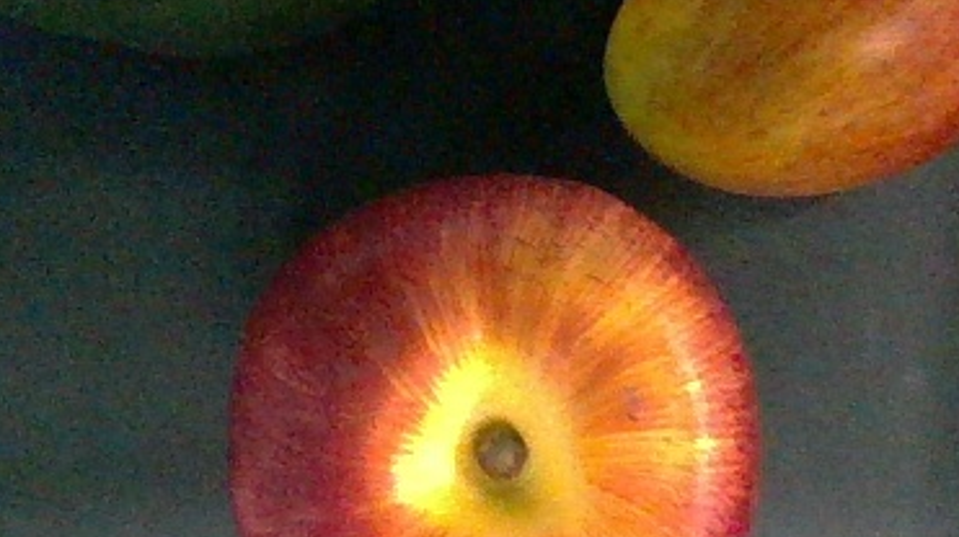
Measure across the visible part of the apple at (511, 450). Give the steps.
Physical size ≈ 6.9 cm
Edges: (231, 450), (756, 450)
Size in pixels = 756 - 231 = 525 px
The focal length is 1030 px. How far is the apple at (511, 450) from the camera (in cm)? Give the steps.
Distance from the camera = focal length · physical size / size in pixels = 1030 · 6.9 / 525 = 13.5 cm
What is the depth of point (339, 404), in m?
0.132
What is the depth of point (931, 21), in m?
0.139
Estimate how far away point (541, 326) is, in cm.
13.0
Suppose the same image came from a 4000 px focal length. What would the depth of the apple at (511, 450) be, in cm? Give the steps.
Distance from the camera = focal length · physical size / size in pixels = 4000 · 6.9 / 525 = 52.6 cm
